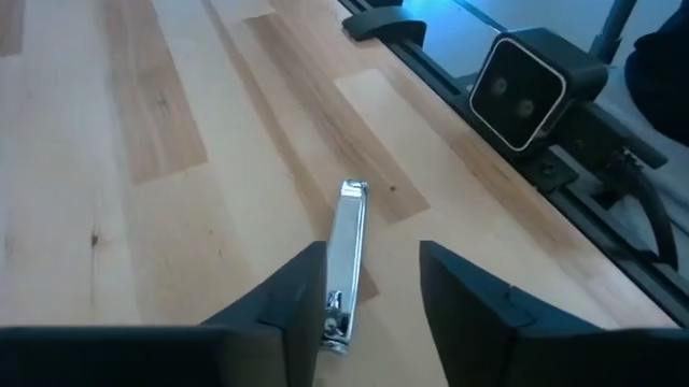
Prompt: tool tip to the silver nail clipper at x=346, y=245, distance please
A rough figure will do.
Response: 4 cm

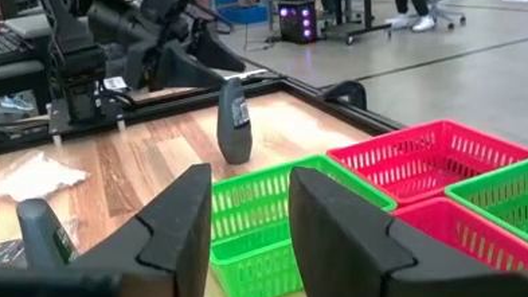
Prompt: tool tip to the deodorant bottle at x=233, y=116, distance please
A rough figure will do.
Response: 42 cm

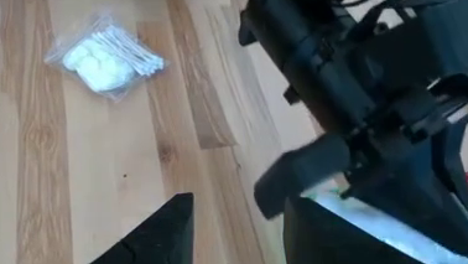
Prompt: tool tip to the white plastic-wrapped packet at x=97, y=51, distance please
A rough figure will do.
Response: 38 cm

